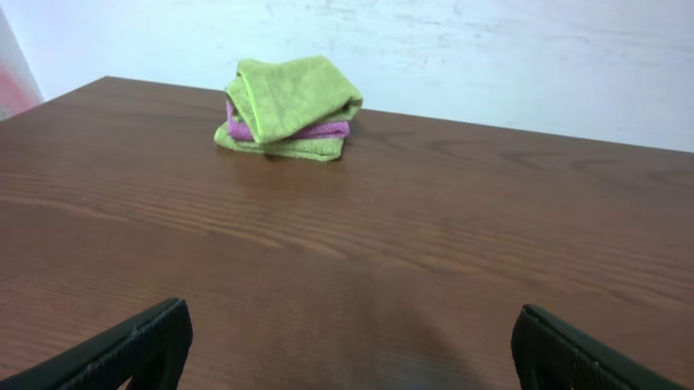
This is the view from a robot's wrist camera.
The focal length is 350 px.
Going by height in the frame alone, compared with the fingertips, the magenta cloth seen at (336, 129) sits higher.
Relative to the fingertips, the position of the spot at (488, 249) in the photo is higher.
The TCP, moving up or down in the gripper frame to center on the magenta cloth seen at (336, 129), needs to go 5.3 cm down.
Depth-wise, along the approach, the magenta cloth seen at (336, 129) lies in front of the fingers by 38.2 cm.
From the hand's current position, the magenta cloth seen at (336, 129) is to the left.
